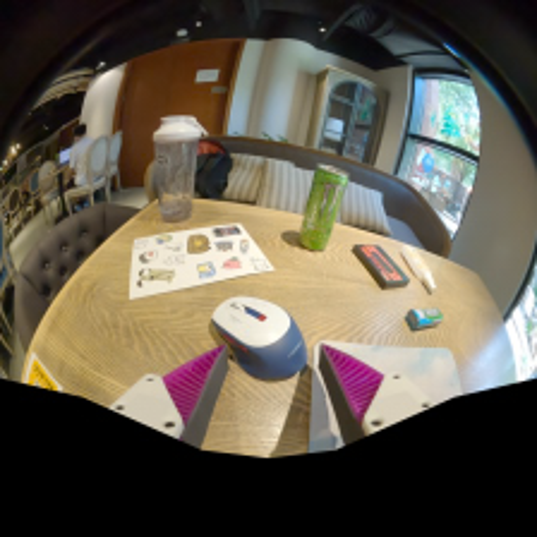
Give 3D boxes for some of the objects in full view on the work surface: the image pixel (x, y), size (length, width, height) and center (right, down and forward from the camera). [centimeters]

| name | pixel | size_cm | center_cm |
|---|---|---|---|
| white and blue computer mouse | [264, 339] | [10.0, 6.2, 3.8] | [-0.9, 7.1, 20.4] |

